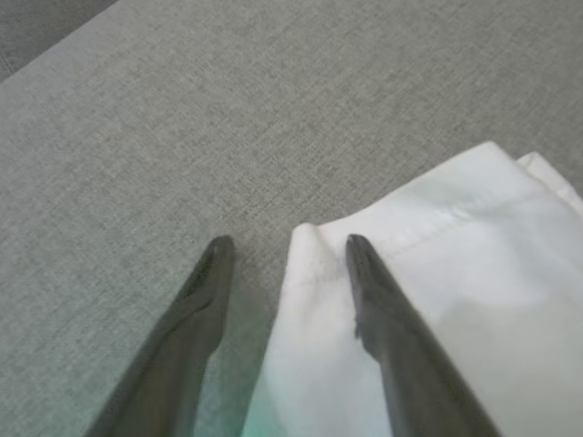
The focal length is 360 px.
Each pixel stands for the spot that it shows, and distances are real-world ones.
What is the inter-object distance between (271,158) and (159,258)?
0.05 m

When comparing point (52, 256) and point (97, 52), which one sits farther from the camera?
point (97, 52)

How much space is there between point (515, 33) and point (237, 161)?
4.86 inches

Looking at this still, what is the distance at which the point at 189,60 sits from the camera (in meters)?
0.14

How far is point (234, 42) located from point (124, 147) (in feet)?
0.19

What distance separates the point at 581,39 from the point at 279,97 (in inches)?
5.02

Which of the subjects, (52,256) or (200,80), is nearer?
(52,256)

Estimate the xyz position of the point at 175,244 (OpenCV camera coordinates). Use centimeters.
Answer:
(-3.8, 0.8, 11.5)

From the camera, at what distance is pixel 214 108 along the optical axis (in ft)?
0.42

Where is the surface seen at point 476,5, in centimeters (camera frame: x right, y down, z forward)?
(7.7, -8.9, 14.5)

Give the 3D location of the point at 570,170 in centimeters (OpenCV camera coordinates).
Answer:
(10.0, -1.7, 12.6)

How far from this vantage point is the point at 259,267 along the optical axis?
0.366 feet

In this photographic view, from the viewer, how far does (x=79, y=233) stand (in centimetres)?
11.5

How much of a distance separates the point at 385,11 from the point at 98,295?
15.0cm

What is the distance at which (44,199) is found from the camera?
11.9cm

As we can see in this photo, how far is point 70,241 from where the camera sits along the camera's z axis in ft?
0.37

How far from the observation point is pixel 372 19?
14.2 cm

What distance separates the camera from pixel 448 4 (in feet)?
0.48

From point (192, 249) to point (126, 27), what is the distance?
99 millimetres

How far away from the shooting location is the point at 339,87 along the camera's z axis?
0.434ft
